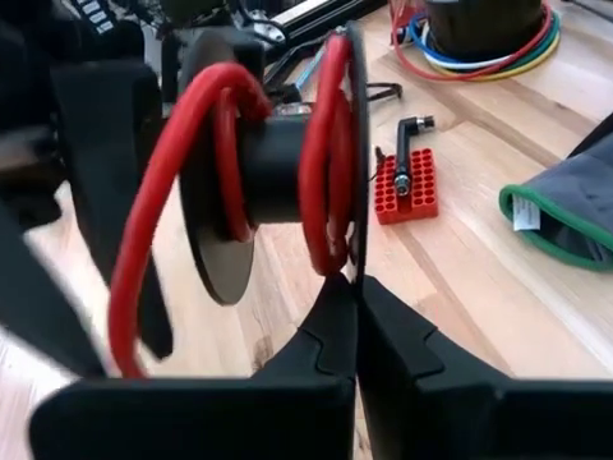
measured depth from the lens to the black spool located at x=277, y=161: 9.4 cm
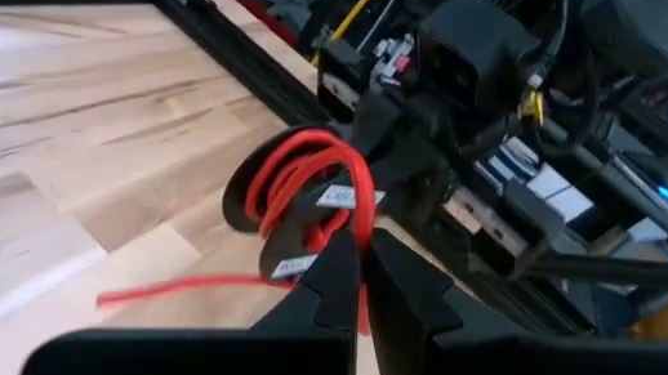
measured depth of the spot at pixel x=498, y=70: 20.2 cm
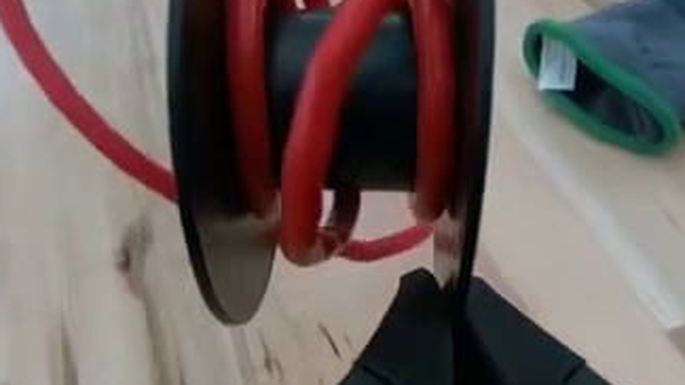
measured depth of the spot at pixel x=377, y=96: 10.0 cm
